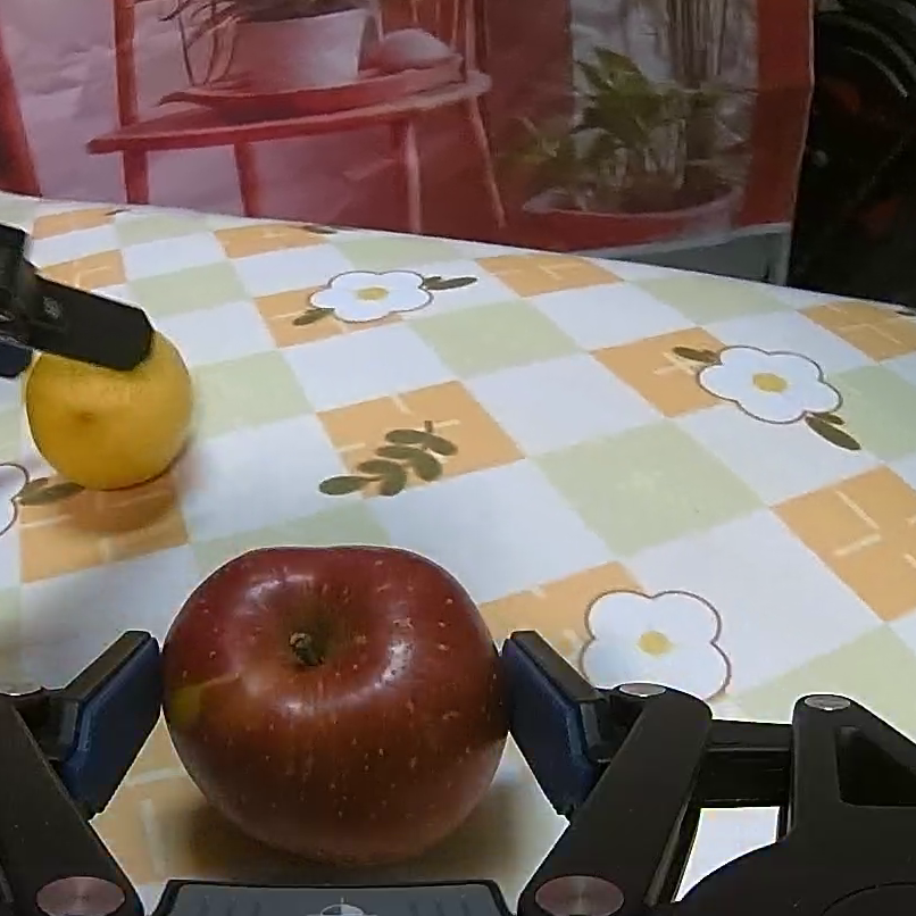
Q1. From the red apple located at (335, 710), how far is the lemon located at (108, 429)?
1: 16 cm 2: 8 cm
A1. 1: 16 cm

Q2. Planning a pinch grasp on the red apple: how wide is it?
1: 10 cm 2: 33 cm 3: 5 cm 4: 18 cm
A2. 3: 5 cm

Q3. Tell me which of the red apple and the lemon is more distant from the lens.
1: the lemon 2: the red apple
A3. 1: the lemon

